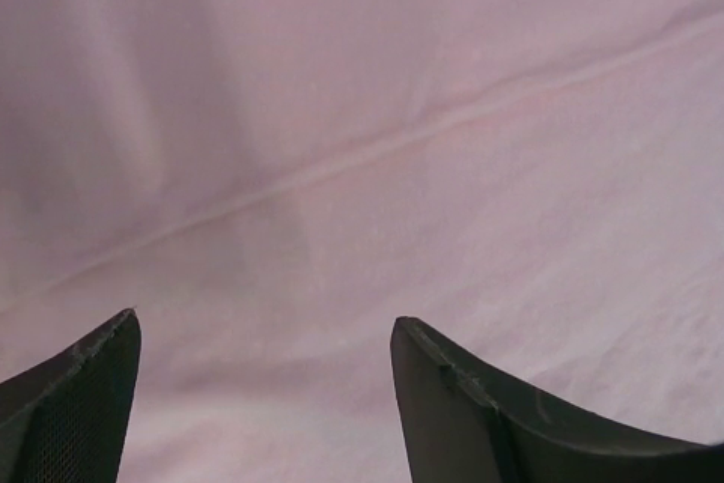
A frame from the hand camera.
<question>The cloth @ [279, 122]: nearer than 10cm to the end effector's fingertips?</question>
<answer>yes</answer>
